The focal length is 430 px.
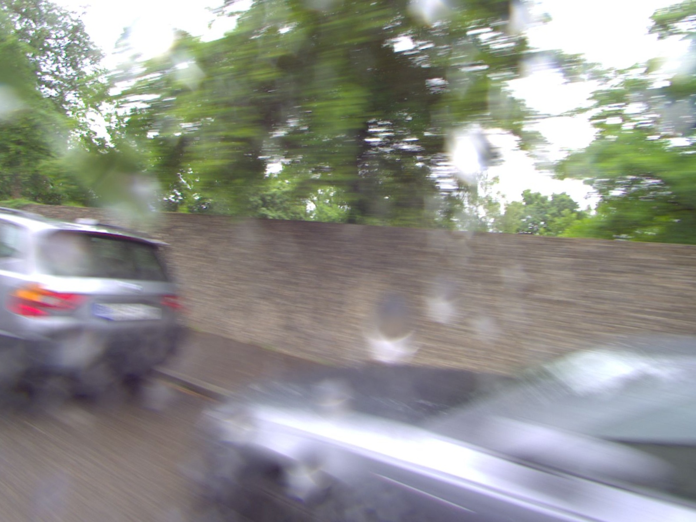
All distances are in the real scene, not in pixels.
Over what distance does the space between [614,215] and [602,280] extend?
8113mm

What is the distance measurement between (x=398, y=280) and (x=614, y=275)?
2.62m

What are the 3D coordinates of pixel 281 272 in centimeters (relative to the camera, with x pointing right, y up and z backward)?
(-113, -20, -721)

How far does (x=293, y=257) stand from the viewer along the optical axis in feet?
23.5

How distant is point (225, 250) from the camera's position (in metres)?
7.96

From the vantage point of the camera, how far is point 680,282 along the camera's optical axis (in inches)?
183

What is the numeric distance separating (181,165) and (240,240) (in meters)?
1.75

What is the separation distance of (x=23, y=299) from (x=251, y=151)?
3452 millimetres

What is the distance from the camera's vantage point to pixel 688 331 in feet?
14.9

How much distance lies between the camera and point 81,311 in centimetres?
341

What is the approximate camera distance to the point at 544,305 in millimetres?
5244

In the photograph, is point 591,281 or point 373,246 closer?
point 591,281

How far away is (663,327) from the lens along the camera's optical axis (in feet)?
15.3

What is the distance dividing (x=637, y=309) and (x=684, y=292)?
0.46 m

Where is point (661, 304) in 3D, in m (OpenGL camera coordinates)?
(3.40, -0.46, -4.71)

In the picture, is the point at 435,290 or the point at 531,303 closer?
the point at 531,303

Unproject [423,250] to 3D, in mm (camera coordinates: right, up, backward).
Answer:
(1068, 136, -6071)

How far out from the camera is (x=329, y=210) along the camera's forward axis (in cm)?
5336

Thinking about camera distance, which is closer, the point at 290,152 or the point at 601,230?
the point at 290,152

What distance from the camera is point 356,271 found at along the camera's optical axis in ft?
21.4

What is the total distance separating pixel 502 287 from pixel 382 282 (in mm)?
1671

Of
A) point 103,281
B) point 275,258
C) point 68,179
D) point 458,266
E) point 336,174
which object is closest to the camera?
point 103,281

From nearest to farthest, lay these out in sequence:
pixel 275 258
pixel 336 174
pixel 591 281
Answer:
pixel 336 174
pixel 591 281
pixel 275 258
